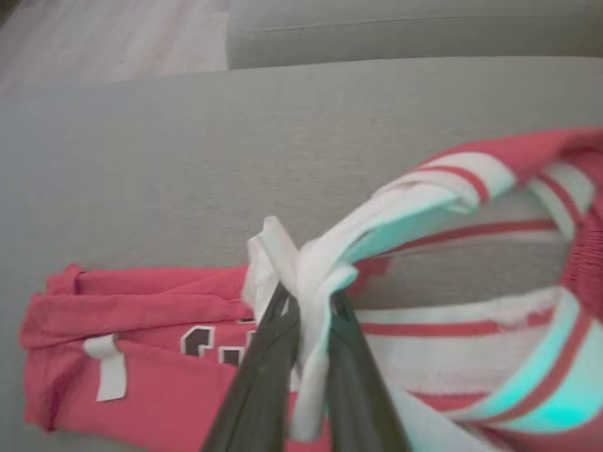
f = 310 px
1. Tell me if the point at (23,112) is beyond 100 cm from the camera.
nope
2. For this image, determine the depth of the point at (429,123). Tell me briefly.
Looks like 27.7 cm.
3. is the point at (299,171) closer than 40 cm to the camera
yep
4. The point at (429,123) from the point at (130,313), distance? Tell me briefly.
Roughly 29.5 cm in a straight line.
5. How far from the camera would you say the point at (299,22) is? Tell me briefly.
Maybe 46.3 cm.
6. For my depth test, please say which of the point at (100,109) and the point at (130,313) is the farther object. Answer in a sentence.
I think the point at (100,109).
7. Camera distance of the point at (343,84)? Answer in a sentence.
I'd estimate 33.1 cm.
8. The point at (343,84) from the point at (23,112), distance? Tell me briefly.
Estimated: 52.8 cm.
